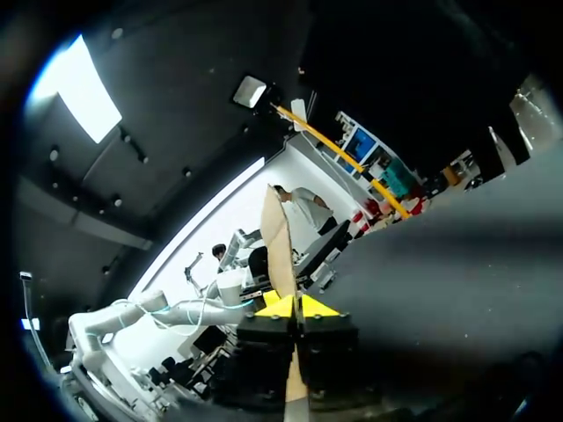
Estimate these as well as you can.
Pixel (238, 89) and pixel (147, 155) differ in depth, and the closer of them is pixel (238, 89).
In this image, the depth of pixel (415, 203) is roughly 201 centimetres.
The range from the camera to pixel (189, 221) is 277 centimetres.
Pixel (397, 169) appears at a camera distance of 217 centimetres.
